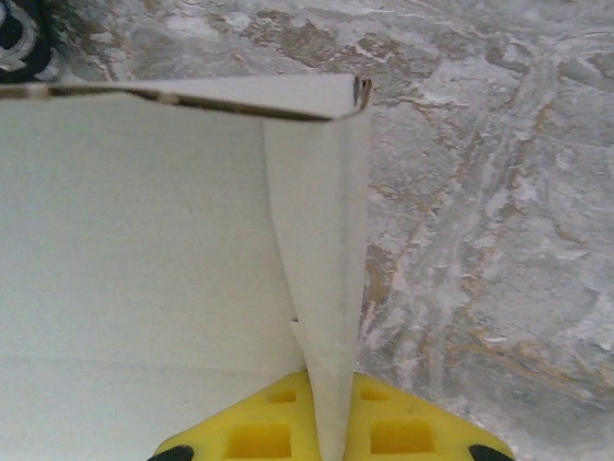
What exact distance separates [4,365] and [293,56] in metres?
0.21

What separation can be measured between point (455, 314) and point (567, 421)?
70mm

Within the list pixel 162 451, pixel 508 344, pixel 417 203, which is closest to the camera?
pixel 162 451

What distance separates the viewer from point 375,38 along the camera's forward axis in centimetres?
25.7

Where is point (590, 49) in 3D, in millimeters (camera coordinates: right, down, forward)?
(160, -102, 233)

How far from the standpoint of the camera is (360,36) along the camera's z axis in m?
0.26

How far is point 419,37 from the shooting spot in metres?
0.25

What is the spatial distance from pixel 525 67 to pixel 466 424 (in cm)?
23.2

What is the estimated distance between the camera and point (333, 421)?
0.229ft

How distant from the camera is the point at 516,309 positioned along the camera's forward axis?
21.0 cm

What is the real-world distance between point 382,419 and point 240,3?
0.28 m

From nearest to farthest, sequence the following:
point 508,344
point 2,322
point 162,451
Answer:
point 162,451
point 2,322
point 508,344

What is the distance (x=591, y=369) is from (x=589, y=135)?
122 mm

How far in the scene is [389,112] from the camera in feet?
0.80

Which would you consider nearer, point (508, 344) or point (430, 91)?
point (508, 344)

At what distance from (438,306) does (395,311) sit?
0.02 meters

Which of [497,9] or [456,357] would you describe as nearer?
[456,357]

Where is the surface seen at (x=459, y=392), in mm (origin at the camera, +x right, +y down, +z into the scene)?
(75, 80, 205)

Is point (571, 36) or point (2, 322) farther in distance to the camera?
point (571, 36)

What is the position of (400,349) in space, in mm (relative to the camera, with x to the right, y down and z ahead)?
(47, 61, 215)

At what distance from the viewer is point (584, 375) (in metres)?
0.20

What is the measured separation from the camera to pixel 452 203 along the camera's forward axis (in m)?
0.23

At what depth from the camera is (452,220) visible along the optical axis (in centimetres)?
22.5
